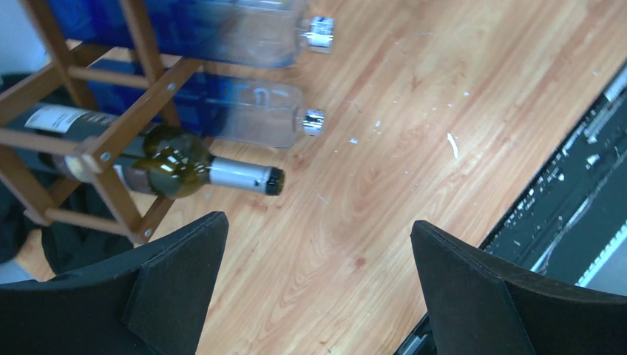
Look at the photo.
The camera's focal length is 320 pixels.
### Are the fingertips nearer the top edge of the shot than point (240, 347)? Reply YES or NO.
YES

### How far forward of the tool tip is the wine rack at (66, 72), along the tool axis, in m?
0.208 metres

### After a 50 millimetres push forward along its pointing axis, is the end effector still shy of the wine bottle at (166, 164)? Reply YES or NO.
YES

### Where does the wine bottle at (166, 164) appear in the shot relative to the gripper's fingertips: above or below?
above

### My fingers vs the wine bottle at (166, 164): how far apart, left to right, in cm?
14.5 centimetres to the left

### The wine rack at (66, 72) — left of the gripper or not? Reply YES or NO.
YES

